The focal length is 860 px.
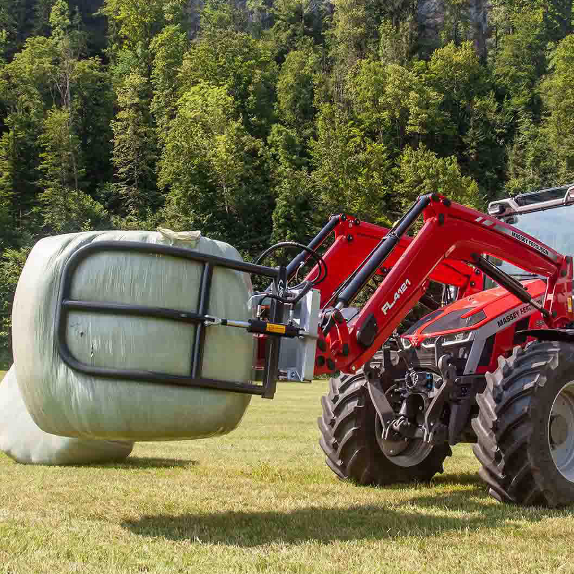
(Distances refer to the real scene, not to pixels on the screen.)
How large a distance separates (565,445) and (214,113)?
67.6 m

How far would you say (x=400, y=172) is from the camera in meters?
68.0

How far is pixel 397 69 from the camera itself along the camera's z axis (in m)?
77.2

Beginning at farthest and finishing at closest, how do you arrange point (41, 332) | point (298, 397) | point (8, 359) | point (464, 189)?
1. point (464, 189)
2. point (8, 359)
3. point (298, 397)
4. point (41, 332)

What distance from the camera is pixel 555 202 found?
8229mm

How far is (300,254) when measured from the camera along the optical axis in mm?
6542

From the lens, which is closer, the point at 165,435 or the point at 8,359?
the point at 165,435

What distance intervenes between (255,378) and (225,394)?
281 mm

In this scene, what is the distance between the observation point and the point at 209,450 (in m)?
11.0

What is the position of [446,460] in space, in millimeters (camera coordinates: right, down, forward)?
(1800, 1961, 9821)

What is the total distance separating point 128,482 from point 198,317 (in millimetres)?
2989

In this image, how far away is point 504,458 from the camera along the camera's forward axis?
6.28 meters

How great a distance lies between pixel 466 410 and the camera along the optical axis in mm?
6814

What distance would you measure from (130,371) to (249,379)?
86 cm

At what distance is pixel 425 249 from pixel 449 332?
112 cm

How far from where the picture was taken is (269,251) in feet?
21.0

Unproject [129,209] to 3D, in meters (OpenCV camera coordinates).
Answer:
(-12.78, -6.31, 69.66)

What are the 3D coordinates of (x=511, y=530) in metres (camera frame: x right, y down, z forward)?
(1.39, 1.52, 5.44)

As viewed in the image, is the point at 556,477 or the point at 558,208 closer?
the point at 556,477

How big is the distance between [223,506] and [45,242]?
2.51 m

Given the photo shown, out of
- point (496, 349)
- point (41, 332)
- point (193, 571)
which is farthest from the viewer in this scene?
point (496, 349)

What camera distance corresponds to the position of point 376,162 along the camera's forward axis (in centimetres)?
6873
